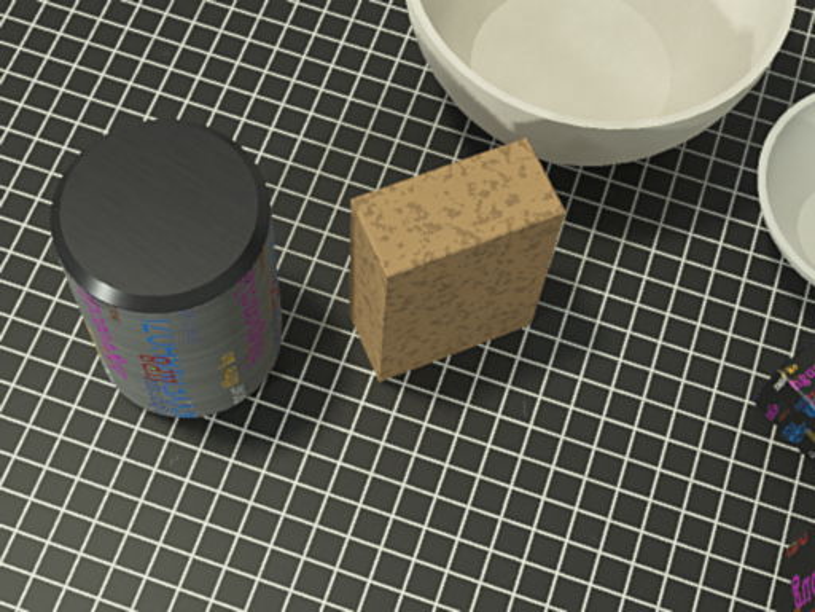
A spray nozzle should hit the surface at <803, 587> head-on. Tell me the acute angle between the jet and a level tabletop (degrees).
About 0 deg

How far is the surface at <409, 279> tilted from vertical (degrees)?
About 0 deg

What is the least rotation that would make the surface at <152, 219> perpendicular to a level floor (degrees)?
About 90 deg

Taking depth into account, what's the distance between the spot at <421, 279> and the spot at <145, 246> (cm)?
About 9.5 cm

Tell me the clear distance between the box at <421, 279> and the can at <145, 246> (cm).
About 2.8 cm

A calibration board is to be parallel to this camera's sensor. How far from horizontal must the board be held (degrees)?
About 25 deg

